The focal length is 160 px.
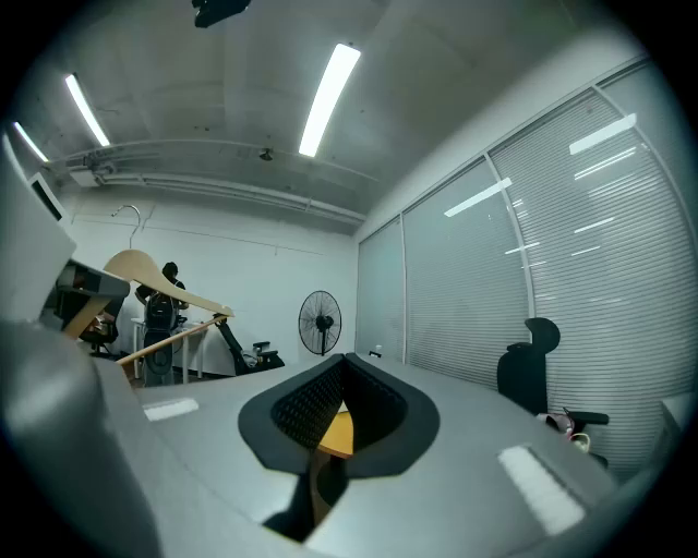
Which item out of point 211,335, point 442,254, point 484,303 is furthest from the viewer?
point 211,335

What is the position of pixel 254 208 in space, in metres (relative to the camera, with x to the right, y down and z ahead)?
(-1.544, -1.106, 2.400)

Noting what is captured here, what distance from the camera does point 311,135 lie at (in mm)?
1328

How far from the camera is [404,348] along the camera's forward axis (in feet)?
4.983

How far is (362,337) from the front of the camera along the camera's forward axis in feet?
7.421

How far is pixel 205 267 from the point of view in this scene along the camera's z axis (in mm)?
1956

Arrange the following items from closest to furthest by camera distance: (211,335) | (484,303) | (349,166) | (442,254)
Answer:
(484,303), (442,254), (211,335), (349,166)

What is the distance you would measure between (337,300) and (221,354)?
1.895m

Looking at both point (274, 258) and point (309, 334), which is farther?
point (274, 258)

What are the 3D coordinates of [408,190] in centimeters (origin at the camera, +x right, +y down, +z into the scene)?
(68.8, -98.6, 171.6)

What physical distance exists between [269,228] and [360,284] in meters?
1.706

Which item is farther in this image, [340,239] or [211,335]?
[340,239]

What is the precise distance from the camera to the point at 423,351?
52.13 inches

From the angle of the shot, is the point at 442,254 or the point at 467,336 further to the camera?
the point at 442,254

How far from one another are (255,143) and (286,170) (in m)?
0.671

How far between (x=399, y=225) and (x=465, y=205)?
2.673 ft

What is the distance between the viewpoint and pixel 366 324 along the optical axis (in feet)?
7.273

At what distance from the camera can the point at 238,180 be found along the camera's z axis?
2.173 metres

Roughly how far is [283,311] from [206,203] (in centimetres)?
219.3

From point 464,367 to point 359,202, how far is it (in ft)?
9.292

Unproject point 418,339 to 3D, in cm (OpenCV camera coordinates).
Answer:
(64.3, 59.0, 140.5)

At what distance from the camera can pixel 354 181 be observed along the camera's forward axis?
255.4cm

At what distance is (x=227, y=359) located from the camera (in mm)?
1836
